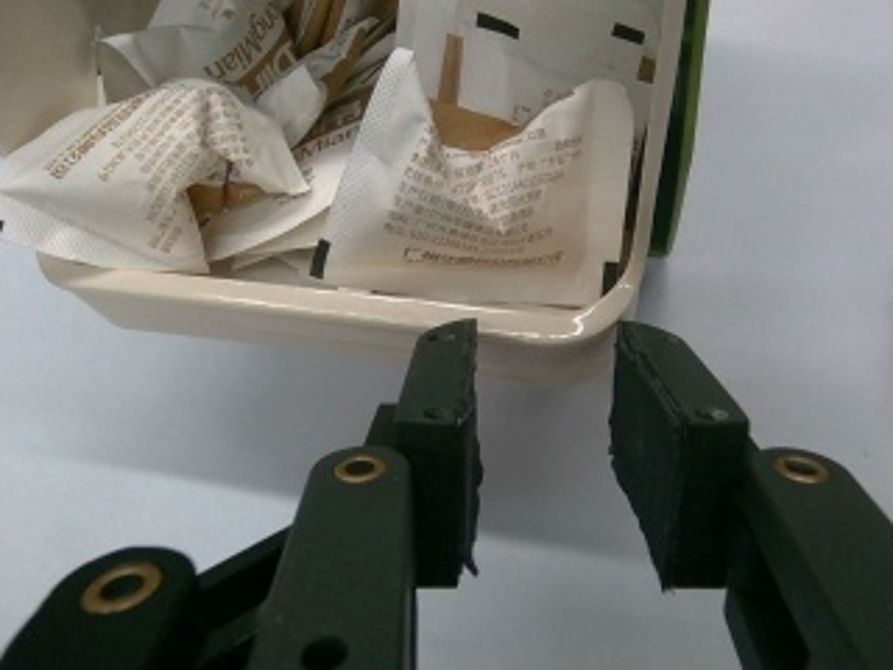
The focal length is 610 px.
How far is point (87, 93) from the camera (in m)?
0.117
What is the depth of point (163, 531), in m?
0.161
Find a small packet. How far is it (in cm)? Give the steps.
Location: (85, 199)
Edges: (106, 106), (157, 268)
Size in the image = √((157 − 106)² + (268 − 106)²) = 170 px
Real size ≈ 2.8 cm
Depth = focal length × real size / size in the image = 610 × 2.8 / 170 = 10.0 cm
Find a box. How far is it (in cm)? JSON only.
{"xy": [6, 51], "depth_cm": 9.7}
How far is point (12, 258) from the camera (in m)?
0.232
